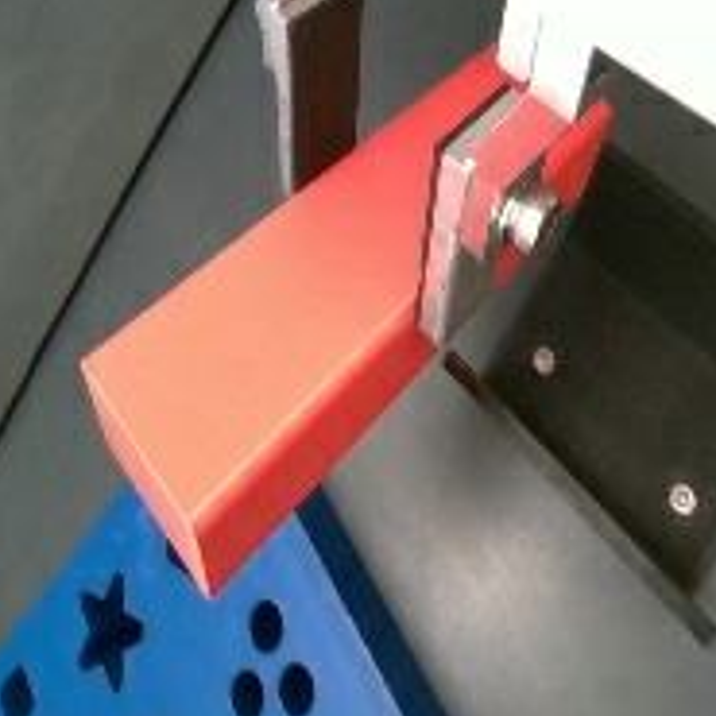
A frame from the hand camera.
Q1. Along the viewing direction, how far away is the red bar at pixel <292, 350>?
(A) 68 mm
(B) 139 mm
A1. (B)

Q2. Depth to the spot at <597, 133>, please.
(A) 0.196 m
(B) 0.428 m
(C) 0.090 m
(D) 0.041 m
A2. (A)

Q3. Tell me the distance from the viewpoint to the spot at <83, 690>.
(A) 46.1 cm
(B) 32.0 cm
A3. (B)

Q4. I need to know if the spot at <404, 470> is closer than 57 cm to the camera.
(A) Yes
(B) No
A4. (A)

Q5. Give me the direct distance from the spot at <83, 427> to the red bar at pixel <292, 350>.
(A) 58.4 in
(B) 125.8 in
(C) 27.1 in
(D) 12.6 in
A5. (D)

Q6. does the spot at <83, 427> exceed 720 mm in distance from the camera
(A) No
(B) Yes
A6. (A)

